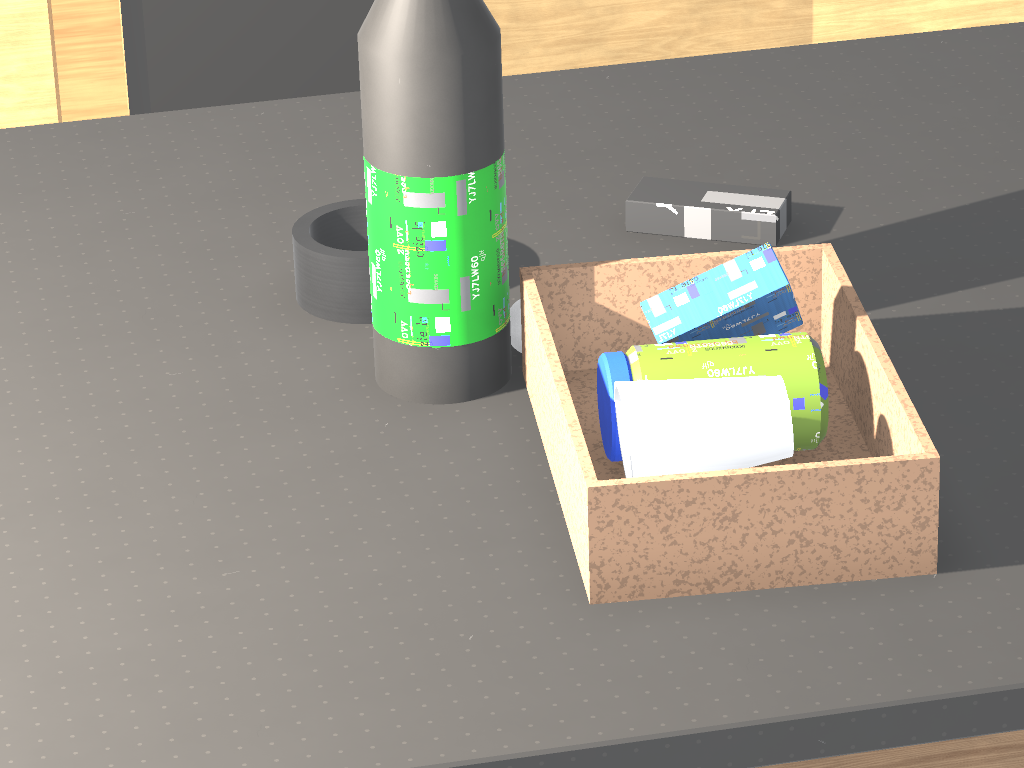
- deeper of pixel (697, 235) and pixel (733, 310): pixel (697, 235)
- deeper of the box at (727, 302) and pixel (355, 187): pixel (355, 187)
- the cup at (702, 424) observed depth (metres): 2.0
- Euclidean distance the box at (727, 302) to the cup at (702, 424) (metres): 0.1
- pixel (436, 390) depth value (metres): 2.2
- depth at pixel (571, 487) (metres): 2.0
